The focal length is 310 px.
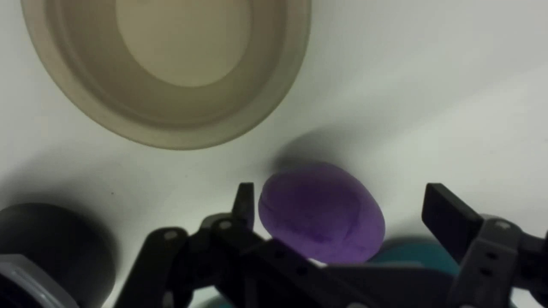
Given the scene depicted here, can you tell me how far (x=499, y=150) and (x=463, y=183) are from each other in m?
0.034

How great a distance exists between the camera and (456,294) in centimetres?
7.4

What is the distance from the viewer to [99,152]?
237 millimetres

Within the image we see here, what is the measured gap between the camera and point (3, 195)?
25.2 cm

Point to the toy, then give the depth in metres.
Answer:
(321,213), 0.182 metres

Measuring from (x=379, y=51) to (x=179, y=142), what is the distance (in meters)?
0.143

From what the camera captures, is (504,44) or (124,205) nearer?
(504,44)

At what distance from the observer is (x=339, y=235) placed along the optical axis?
18.2 cm

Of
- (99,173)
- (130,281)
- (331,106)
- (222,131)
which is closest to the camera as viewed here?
(130,281)

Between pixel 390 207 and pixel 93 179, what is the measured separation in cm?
23.3

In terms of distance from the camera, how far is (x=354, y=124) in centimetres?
22.5

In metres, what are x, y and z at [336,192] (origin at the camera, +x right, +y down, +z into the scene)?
(0.036, 0.022, 0.188)

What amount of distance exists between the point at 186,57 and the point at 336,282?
0.590 feet

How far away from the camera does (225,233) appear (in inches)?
4.37

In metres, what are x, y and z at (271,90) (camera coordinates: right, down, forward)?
(-0.002, -0.037, 0.180)

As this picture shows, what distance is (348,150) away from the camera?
23.2 cm

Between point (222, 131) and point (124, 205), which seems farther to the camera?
point (124, 205)

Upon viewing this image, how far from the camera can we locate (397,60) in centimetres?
21.0
